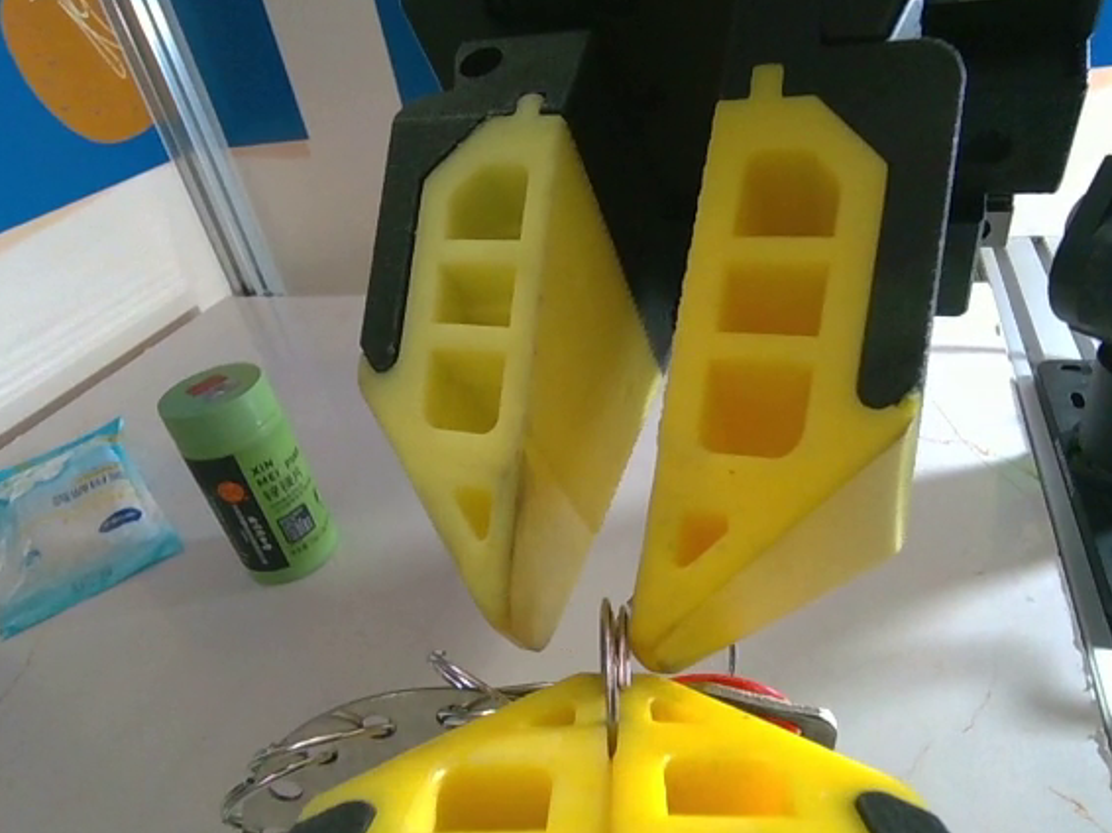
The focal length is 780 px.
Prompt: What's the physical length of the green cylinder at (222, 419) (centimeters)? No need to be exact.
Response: 11

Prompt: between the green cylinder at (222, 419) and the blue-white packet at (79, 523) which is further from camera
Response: blue-white packet

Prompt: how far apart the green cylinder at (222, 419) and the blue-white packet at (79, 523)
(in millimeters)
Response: 184

